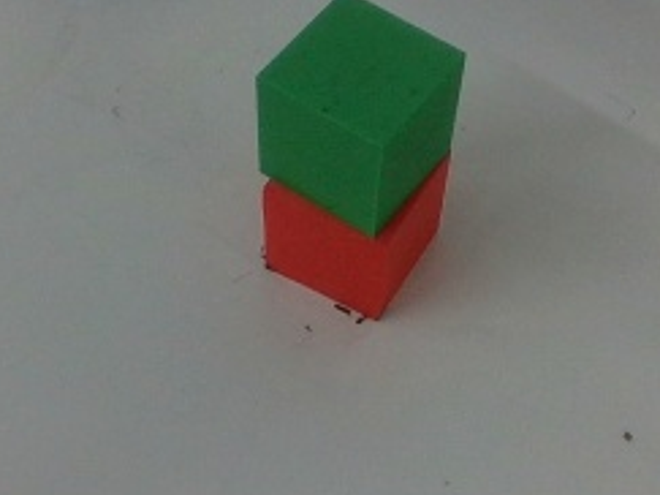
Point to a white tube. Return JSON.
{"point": null}
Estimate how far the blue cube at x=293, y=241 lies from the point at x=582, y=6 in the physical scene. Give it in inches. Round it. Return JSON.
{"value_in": null}
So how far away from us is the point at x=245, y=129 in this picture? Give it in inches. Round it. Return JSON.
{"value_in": 20}
